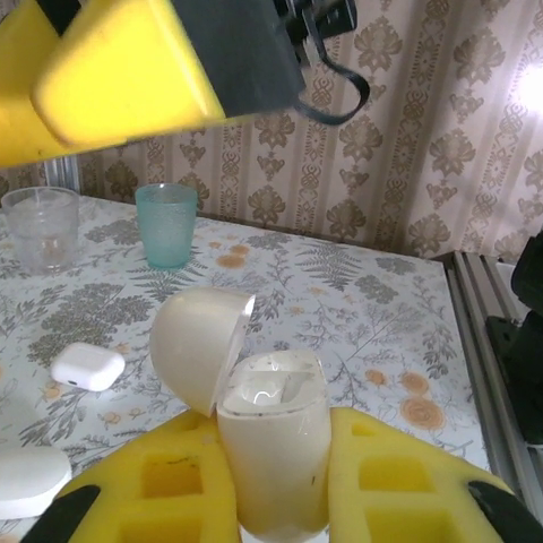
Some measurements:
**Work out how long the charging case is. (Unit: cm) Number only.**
5.7

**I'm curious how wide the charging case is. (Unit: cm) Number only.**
3.9

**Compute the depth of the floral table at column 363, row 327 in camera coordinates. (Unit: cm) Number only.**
51.4

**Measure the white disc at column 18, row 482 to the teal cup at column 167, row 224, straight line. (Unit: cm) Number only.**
33.2

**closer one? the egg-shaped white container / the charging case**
egg-shaped white container

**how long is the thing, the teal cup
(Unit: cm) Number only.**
11.2

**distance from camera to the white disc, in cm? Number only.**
27.6

